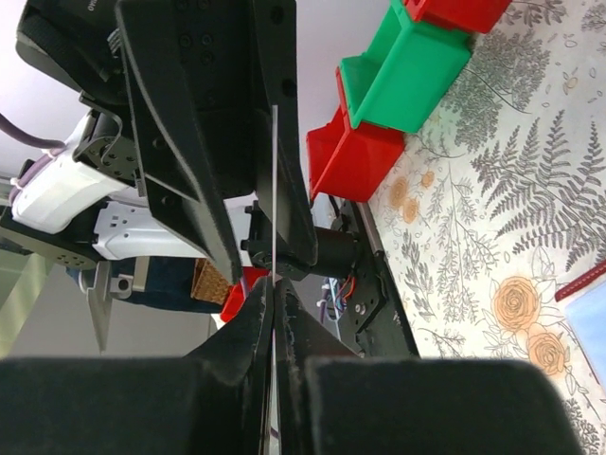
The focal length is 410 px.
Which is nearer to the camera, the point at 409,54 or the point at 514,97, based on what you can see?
the point at 514,97

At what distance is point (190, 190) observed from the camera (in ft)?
0.570

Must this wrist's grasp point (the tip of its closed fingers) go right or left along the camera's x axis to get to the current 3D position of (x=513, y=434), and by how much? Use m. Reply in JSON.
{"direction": "right", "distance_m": 0.026}

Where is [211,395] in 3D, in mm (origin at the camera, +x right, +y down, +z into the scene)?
(-8, 15, 36)

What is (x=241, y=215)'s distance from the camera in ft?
1.611

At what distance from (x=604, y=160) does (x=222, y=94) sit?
0.235m

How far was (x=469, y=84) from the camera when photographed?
1.327ft

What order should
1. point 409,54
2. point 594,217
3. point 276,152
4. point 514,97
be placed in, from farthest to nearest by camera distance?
point 409,54, point 514,97, point 594,217, point 276,152

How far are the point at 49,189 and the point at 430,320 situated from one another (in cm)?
38.5

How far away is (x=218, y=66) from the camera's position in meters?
0.192

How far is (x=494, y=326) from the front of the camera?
31.4 cm

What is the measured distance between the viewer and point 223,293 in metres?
0.986

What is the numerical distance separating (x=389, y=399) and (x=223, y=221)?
0.133 meters

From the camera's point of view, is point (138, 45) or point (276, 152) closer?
point (138, 45)

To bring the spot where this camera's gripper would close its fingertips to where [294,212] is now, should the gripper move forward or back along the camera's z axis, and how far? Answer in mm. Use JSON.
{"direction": "forward", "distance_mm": 27}

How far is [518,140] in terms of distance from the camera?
331 millimetres

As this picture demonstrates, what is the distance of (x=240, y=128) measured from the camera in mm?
209

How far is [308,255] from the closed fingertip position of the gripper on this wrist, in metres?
0.030

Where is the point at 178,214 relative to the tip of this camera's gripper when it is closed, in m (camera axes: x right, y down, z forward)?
(-0.051, -0.026, 0.048)

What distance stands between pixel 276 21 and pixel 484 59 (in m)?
0.281

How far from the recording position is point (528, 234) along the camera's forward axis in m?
0.303

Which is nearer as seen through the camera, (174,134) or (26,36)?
(174,134)

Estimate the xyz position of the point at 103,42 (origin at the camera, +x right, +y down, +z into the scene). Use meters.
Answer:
(-0.116, -0.107, 0.230)

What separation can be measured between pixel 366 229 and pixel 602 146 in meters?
0.300

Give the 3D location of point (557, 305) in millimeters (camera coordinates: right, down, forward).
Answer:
(162, 50, 270)

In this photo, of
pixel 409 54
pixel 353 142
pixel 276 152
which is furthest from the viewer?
pixel 353 142

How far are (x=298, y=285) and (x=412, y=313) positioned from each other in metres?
0.332
